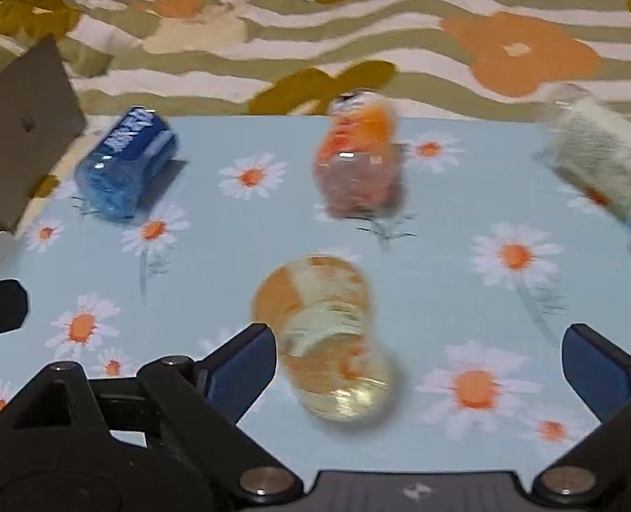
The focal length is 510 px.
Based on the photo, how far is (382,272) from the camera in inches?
13.84

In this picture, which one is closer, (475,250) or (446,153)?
(475,250)

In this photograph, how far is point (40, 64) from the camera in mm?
778

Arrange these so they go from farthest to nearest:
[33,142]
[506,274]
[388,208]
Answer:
[33,142] > [388,208] > [506,274]

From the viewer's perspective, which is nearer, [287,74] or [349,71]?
[349,71]

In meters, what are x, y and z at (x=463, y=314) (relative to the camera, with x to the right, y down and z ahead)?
(0.094, 0.038, 0.318)

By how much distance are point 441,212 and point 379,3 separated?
776mm

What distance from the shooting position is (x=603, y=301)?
0.300 metres

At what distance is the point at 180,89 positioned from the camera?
93.8 centimetres

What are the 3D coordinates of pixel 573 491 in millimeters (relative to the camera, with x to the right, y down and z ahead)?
(30, 30, 52)

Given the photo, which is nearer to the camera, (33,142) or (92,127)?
(33,142)

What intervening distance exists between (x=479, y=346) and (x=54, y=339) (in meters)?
0.315

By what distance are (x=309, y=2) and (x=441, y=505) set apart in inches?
47.79

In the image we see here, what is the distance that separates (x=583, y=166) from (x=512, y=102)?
44.1cm

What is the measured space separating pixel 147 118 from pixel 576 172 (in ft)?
1.191

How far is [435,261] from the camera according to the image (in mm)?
349

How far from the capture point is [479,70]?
2.574 feet

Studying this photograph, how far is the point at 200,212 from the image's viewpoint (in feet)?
1.397

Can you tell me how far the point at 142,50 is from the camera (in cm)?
102.2

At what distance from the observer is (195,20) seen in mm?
1077

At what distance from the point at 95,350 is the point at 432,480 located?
348 mm

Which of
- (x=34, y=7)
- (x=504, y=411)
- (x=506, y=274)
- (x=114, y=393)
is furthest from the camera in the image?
(x=34, y=7)

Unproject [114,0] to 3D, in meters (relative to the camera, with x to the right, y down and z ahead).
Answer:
(-0.615, -0.709, 1.276)
